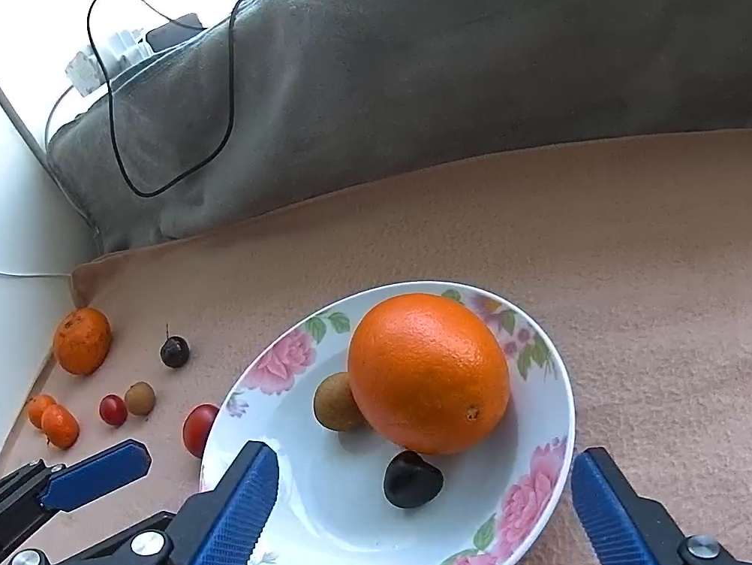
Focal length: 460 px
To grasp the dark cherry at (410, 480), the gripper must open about 2.4 cm.
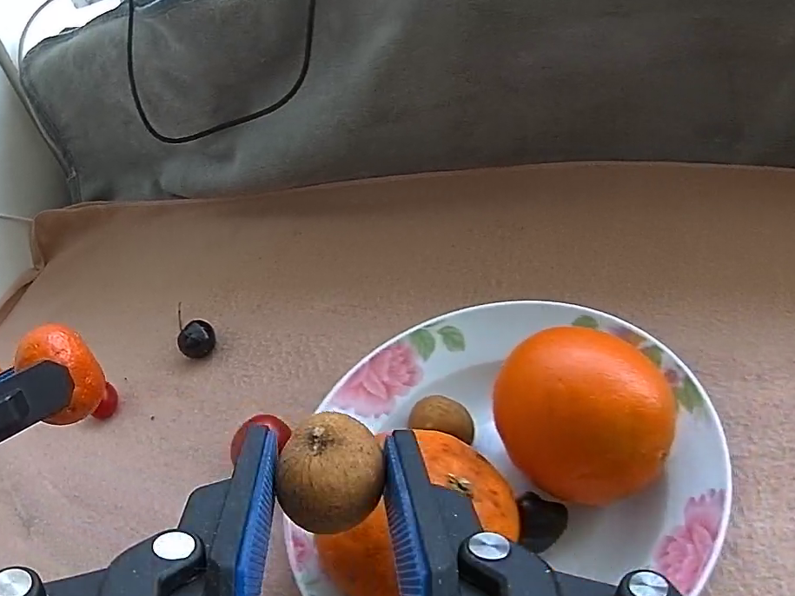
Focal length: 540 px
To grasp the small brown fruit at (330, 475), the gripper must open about 2.3 cm.
